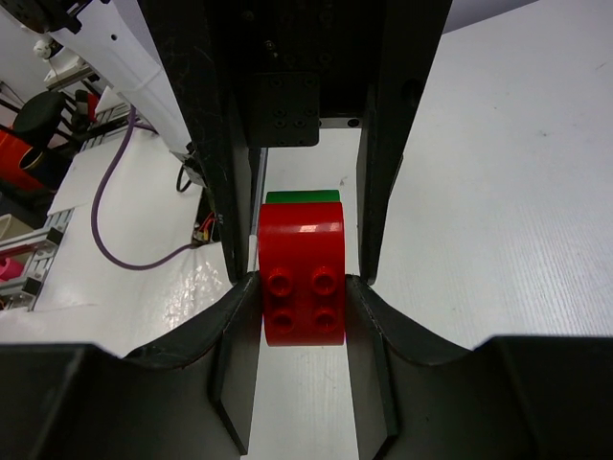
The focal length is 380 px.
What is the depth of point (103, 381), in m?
0.04
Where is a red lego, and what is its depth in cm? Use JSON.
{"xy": [301, 235], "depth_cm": 13.8}
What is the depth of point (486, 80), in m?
0.57
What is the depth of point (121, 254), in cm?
69.6
